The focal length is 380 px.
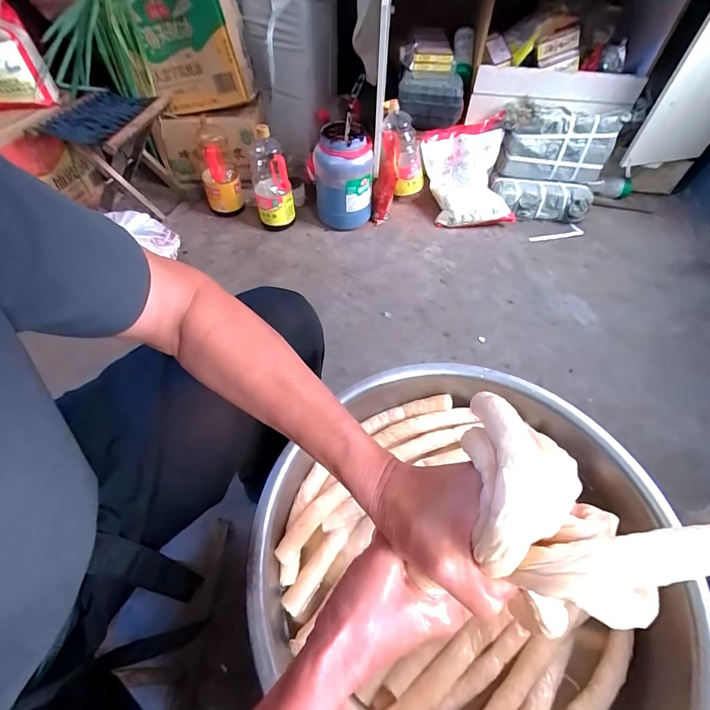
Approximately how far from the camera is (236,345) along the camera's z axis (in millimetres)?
291

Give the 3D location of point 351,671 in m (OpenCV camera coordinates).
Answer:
(-0.002, 0.187, 0.226)

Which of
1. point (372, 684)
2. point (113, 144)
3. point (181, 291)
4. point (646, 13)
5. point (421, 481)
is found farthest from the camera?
point (646, 13)

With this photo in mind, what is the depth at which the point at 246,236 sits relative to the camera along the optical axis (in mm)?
1163

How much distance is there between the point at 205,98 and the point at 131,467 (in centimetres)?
108.4

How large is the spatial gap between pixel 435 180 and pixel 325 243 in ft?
1.352

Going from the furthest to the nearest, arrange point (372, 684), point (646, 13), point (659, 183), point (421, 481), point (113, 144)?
point (659, 183) > point (646, 13) > point (113, 144) > point (372, 684) > point (421, 481)

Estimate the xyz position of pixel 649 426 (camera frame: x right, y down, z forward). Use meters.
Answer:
(0.639, 0.155, 0.827)

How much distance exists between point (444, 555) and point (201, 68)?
4.102 ft

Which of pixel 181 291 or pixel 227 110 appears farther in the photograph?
pixel 227 110

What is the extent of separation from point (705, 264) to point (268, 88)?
1437mm

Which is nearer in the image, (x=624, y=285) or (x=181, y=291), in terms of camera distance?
(x=181, y=291)

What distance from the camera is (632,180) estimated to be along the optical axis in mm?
1257

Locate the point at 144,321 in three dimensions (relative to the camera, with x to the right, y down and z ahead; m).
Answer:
(-0.146, -0.023, 0.265)

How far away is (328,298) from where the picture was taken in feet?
3.364

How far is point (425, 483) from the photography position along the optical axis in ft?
0.810

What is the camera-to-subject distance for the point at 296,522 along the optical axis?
1.371 feet

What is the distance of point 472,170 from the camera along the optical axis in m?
1.160

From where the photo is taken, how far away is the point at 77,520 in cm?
26.2

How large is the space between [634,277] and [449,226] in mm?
564

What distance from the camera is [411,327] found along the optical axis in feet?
3.283

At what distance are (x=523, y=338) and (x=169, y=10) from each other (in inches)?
46.90

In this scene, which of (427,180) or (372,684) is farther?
(427,180)
